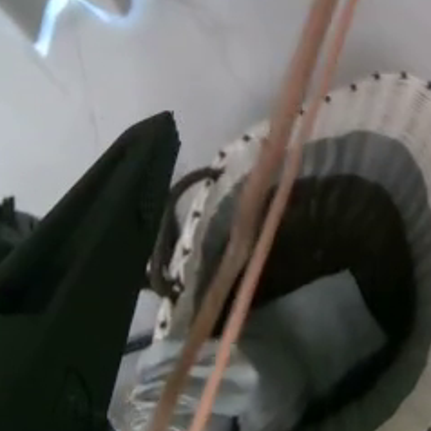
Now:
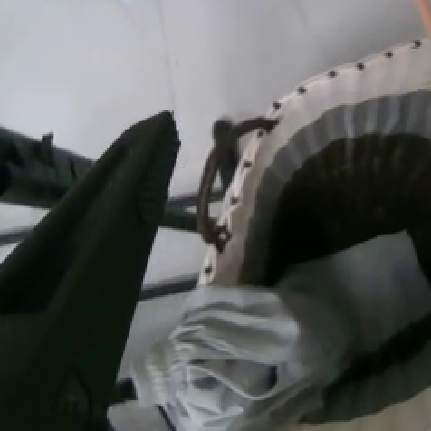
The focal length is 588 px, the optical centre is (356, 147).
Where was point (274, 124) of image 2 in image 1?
[220, 173]
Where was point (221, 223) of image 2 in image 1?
[174, 276]
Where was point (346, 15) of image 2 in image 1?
[273, 63]
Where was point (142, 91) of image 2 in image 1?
[66, 150]
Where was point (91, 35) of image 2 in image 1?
[8, 95]
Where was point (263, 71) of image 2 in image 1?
[193, 122]
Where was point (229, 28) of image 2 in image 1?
[155, 81]
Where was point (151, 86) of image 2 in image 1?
[75, 144]
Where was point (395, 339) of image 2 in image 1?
[346, 379]
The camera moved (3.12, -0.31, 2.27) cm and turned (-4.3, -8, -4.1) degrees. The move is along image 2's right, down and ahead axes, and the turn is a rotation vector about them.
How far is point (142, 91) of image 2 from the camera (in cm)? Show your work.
In image 1: (66, 150)
Lens distortion: small
Without the rotation = (66, 150) rotated by (4.3, 8, 4.1) degrees = (163, 90)
Shift in x = 163 − 142 = 21 px
Pixels from centre = 163 − 356 = -193 px
Depth = (focal length × move right − pixels from centre × move ahead) ÷ shift = (588 × 3.12 − (-193) × 2.27) ÷ 21 = (1834.56 − (-438.11)) ÷ 21 = 2272.67 ÷ 21 = 108.2 cm
